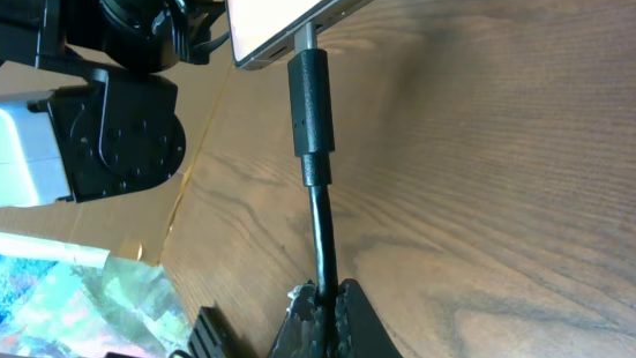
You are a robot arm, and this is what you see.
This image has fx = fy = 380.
Operator: What's the depth of pixel (x=133, y=135) in this frame? Give it in cm. Round it.
Robot: 20
Operator: I'd like the distance from the camera to pixel (x=553, y=318). Give it in cm. Round it.
Robot: 20
Operator: Would you say pixel (x=428, y=39) sits under 20 centimeters away from the camera? True or false?
Robot: False.
